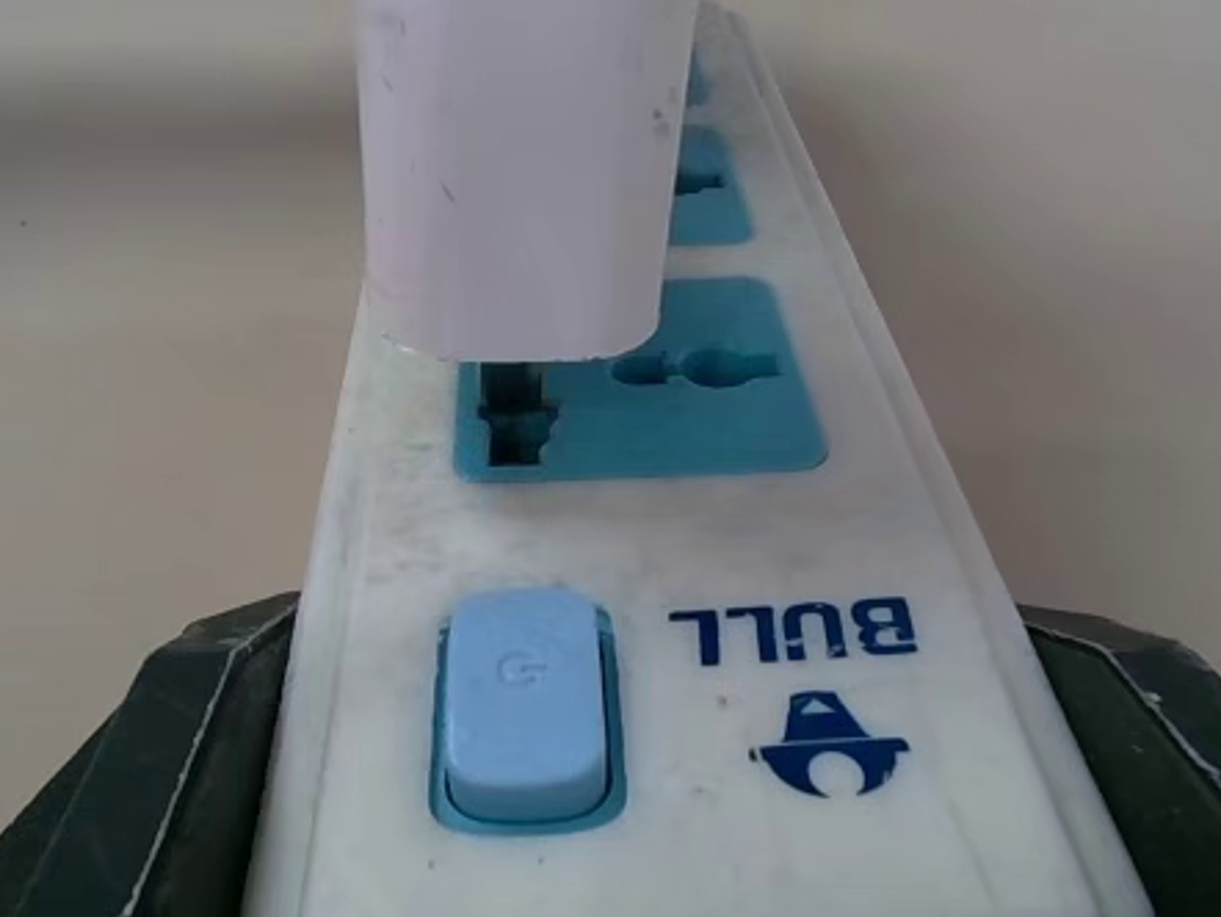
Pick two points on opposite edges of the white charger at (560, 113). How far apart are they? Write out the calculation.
Real size: about 2.1 cm
Opposite edges: (360, 113), (680, 113)
Apparent size = 680 - 360 = 320 px
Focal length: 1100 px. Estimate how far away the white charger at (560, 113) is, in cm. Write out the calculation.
Distance = focal length * real size / apparent size = 1100 * 2.1 / 320 = 7.2 cm
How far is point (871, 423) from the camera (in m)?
0.096
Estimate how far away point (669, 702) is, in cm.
7.5
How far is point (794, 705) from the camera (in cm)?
7.4
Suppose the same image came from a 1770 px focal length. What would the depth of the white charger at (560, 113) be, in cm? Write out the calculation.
Distance = focal length * real size / apparent size = 1770 * 2.1 / 320 = 11.6 cm
